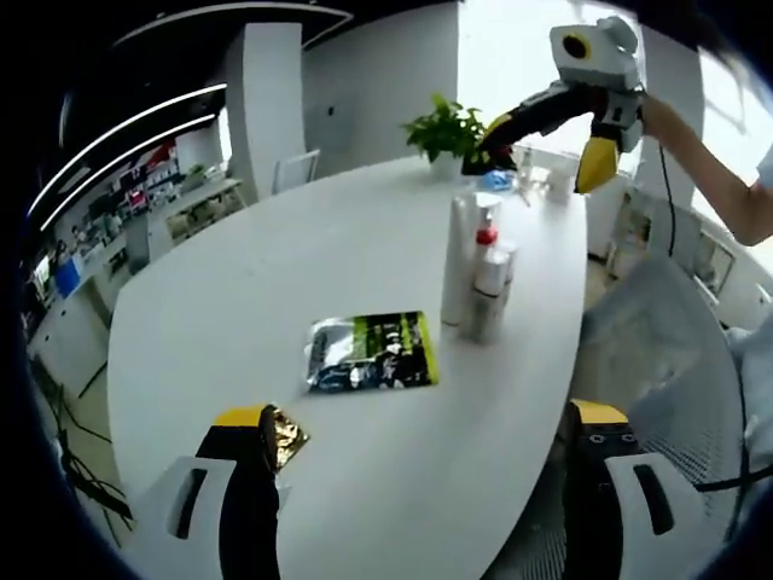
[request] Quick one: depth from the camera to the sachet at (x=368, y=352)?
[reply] Depth: 0.303 m.
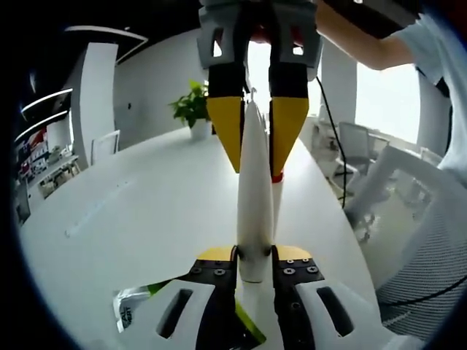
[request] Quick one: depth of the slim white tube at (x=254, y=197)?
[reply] Depth: 0.084 m.
